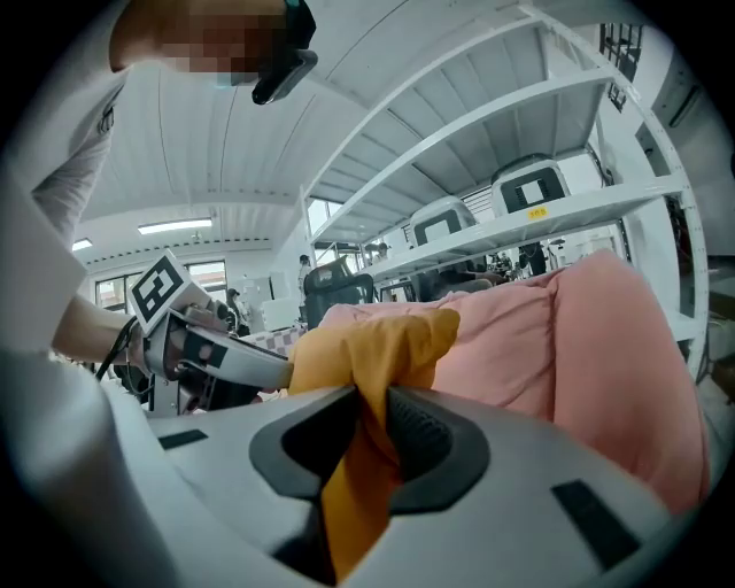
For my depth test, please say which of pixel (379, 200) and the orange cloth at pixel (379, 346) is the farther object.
Pixel (379, 200) is further.

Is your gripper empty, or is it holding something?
Holding something

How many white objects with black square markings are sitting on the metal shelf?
Two

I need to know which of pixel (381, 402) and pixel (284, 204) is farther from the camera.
Pixel (284, 204) lies farther out.

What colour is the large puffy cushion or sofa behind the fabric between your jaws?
Pink

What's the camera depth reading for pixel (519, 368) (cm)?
About 19.6 centimeters.

